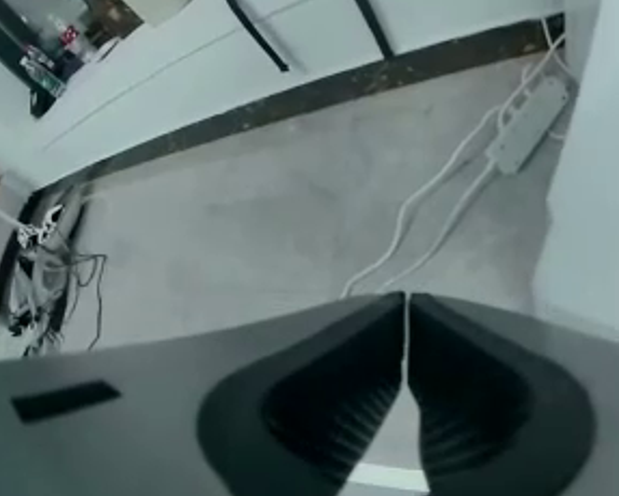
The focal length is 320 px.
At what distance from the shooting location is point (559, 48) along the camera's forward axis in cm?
40.6

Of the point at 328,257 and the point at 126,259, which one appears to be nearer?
the point at 328,257

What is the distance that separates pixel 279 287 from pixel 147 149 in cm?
88.7

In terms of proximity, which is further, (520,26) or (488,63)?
(488,63)

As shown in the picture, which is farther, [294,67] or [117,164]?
[117,164]

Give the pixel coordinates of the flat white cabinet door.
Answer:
[607,139]

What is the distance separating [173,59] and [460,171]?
74.4 cm

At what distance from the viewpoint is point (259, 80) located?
74.6 centimetres

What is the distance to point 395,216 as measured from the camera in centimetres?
57.4

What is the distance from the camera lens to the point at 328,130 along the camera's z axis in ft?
2.475

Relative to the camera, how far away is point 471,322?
91 millimetres

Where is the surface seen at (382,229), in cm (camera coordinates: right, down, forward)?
(12.9, -3.0, 58.2)

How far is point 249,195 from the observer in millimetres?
837

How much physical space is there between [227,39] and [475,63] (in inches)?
22.23

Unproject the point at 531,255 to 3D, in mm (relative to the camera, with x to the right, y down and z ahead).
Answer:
(318, 30, 414)

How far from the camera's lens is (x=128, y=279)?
41.08 inches

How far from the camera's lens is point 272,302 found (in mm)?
676

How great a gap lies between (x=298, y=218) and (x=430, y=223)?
11.42 inches
